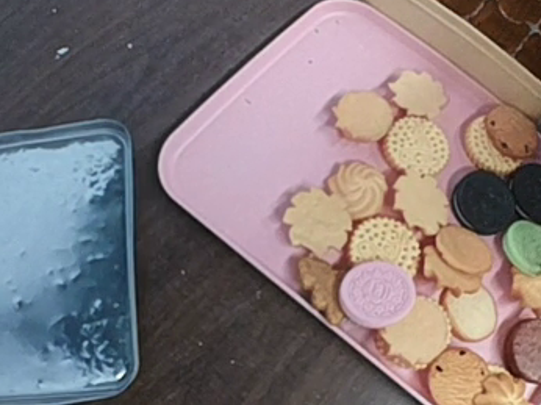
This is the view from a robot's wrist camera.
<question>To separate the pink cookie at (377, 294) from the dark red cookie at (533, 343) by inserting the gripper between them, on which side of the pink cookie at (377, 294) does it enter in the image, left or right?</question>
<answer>Right</answer>
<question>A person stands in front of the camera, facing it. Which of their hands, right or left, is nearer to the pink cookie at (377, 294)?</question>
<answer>Left</answer>
